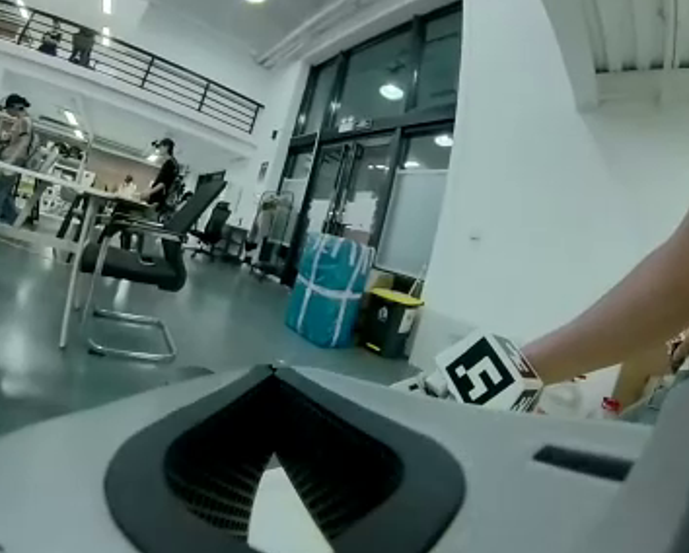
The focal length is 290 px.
1. Could you figure out which of pixel (454, 150) and pixel (240, 12) is farther away?
Pixel (240, 12).
2. Depth reading at pixel (255, 273)? Give it in m.
About 5.13 metres.
3. From the camera, how far is pixel (90, 108)? Give it in m.
About 3.83 metres.
